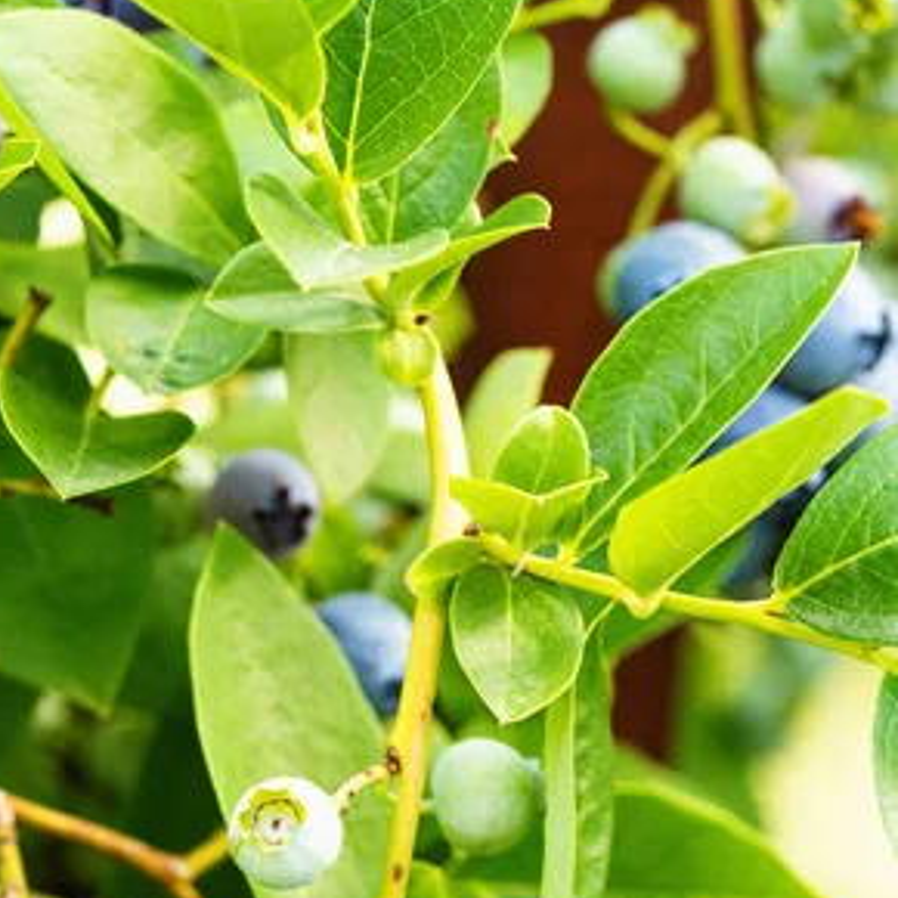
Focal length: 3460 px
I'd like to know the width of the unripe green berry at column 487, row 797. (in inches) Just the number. 0.4
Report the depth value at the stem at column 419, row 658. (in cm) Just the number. 34.6
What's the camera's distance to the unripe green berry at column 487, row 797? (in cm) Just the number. 36.2
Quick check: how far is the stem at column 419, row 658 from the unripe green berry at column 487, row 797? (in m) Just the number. 0.022
